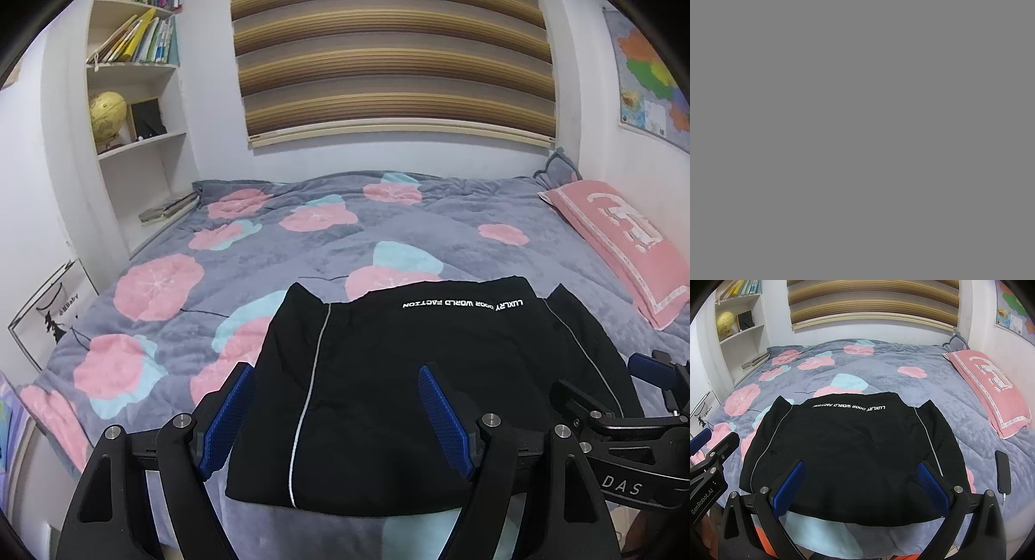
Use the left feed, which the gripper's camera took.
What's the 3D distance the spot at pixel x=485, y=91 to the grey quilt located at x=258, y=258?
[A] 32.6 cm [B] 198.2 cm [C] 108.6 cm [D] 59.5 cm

[C]

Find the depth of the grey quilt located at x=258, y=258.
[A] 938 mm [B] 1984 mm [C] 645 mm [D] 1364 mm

[C]

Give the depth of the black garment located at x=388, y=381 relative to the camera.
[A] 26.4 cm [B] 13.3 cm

[A]

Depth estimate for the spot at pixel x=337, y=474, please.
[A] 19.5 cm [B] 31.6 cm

[A]

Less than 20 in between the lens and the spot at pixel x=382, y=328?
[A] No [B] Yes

[B]

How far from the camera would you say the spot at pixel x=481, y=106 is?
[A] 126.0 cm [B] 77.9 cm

[B]

